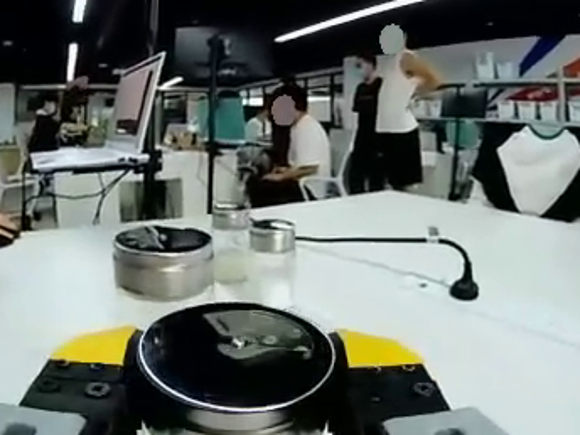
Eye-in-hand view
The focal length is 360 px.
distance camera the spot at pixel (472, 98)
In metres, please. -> The depth is 3.236 metres.
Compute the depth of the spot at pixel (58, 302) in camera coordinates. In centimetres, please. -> Its depth is about 31.4 centimetres.
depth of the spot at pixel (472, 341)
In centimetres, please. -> The spot at pixel (472, 341) sits about 29.3 centimetres away.
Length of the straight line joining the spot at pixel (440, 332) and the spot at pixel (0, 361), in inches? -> Roughly 15.2 inches in a straight line.
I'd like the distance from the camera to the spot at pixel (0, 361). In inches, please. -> Roughly 7.8 inches from the viewpoint.
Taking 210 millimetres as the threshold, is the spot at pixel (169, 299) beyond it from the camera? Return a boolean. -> false
